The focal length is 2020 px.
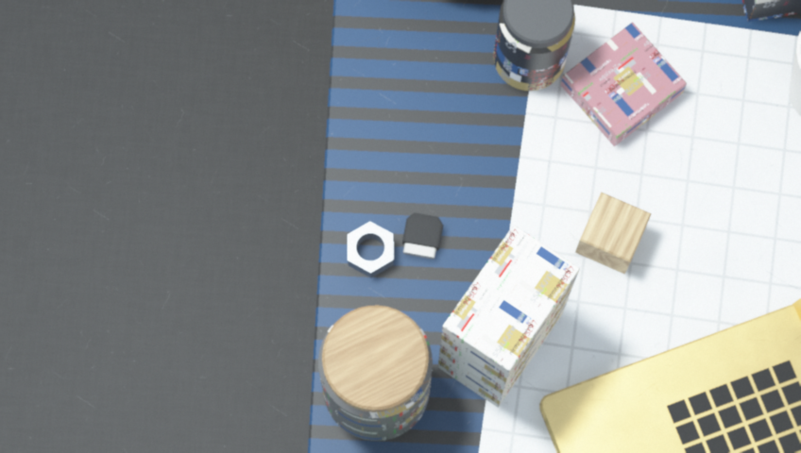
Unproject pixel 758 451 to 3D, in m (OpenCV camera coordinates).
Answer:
(0.295, 0.186, 1.668)

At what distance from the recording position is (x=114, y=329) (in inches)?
91.59

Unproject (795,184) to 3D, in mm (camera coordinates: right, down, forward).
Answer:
(340, -36, 1739)

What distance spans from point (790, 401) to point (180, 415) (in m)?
0.850

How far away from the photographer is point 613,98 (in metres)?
1.728

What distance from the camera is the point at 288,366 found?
2317 millimetres

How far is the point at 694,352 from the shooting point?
1.689 metres

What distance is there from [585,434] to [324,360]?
0.820 feet

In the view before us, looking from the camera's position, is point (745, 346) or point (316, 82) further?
point (316, 82)

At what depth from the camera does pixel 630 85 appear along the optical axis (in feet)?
5.680

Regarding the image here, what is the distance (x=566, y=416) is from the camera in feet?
5.494

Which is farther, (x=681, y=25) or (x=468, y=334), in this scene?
(x=681, y=25)

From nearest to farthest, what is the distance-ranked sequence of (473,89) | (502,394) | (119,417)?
(502,394) → (473,89) → (119,417)

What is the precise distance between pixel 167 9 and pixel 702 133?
2.899ft

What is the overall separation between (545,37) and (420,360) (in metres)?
0.290

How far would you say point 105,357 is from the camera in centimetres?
231.8

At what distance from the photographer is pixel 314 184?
237.2 centimetres
